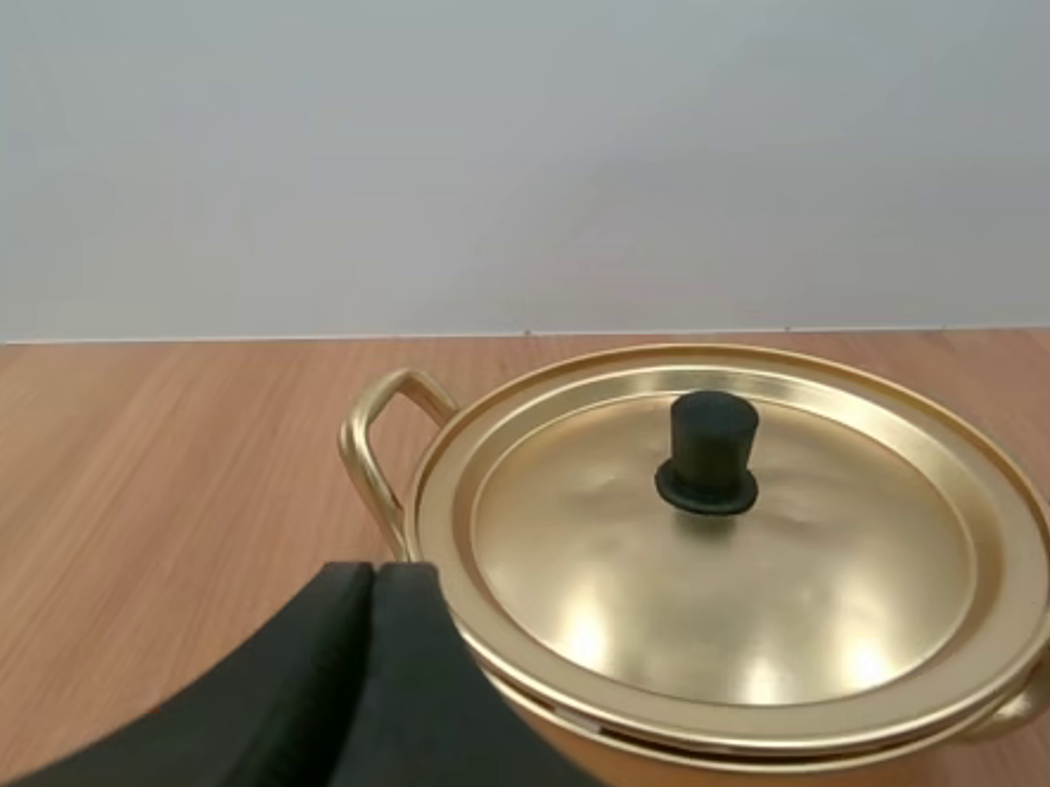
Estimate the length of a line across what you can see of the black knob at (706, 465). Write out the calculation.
True span ≈ 3.1 cm
Edges: (706, 392), (706, 513)
Span in pixels = 513 − 392 = 121 px
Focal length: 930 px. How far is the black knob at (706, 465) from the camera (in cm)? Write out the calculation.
Distance = focal length × true span / span in pixels = 930 × 3.1 / 121 = 23.8 cm
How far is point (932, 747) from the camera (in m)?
0.187
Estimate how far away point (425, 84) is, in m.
0.432
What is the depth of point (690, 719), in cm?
18.7
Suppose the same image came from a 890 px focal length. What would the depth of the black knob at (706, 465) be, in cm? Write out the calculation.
Distance = focal length × true span / span in pixels = 890 × 3.1 / 121 = 22.8 cm
